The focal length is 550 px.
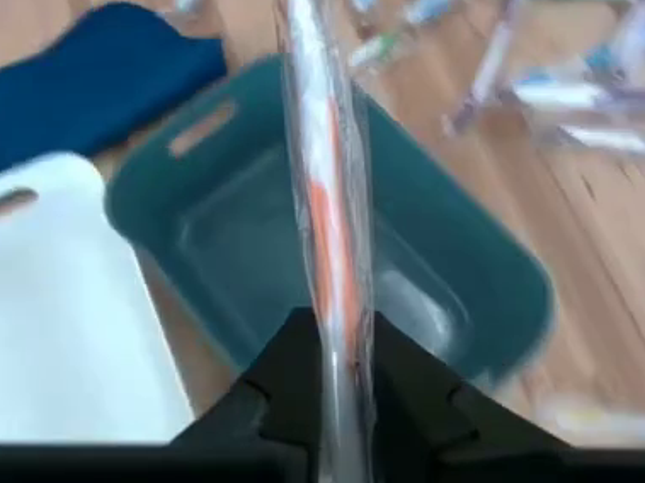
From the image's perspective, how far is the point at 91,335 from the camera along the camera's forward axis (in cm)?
32.3

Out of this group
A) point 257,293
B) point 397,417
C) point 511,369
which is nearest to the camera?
point 397,417

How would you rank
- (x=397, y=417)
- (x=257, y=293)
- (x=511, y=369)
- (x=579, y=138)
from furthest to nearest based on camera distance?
(x=579, y=138), (x=257, y=293), (x=511, y=369), (x=397, y=417)

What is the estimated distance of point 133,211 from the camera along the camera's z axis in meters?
0.291

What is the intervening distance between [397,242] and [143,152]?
0.524 feet

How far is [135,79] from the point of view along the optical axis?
371mm

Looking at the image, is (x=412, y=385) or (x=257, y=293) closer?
(x=412, y=385)

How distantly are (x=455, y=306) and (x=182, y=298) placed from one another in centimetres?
15.9

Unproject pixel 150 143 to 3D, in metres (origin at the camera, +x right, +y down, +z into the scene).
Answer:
(-0.090, -0.051, 0.283)

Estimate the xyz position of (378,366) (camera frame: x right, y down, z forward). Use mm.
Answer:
(8, 18, 82)

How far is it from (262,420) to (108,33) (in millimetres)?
399

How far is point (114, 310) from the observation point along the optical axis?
32.8cm

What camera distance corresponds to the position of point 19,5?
1.316ft

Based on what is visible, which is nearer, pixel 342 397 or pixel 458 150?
pixel 342 397

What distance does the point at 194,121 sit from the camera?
0.968 ft

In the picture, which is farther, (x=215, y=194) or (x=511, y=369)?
(x=215, y=194)

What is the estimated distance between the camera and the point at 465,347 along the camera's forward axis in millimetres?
323

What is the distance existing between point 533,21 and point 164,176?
11.11 inches

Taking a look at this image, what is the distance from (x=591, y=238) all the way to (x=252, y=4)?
28.3 centimetres

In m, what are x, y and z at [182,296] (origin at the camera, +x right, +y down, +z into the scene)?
(-0.073, 0.029, 0.284)

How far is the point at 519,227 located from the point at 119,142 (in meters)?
0.267

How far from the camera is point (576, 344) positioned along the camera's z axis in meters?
0.330

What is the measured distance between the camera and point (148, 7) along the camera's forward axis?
1.318ft
